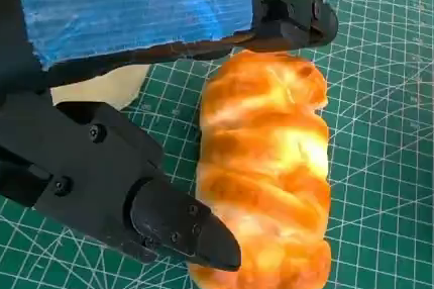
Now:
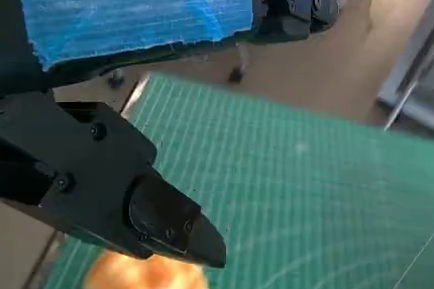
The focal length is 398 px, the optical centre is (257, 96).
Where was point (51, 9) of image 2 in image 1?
on the gripper
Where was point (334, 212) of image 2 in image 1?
out of view
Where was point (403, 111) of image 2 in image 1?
out of view
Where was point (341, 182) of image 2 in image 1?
out of view
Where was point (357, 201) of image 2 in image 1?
out of view
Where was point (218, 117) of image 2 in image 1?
out of view
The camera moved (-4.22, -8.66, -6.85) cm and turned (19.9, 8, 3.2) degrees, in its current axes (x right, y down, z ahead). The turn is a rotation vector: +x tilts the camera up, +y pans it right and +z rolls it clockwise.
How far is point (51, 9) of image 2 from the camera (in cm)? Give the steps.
Match in image 1: it moves with the camera, so can't triangulate
Estimated depth ≈ 5.5 cm
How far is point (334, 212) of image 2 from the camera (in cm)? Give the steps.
Match in image 1: out of view, so can't triangulate
Estimated depth ≈ 36.4 cm
